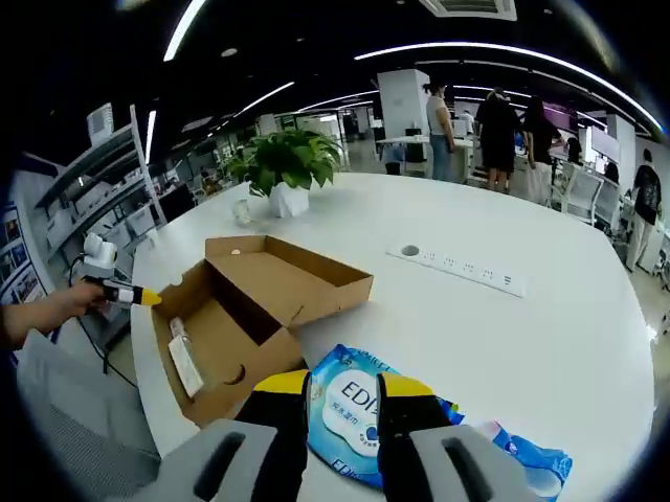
Looking through the camera, the table at pixel [503, 335] is about 25.2 cm away.
In this image, the depth of the box at pixel [252, 314] is roughly 29.8 cm.
From the point at [417, 358] to the box at pixel [252, 314] it is 23.6 cm.
Relative to the camera, the blue pack at pixel [351, 413] sits at a depth of 18.8 cm.
Taking the point at [362, 367] as the reference, the point at [362, 269] is farther away by 20.1 cm.
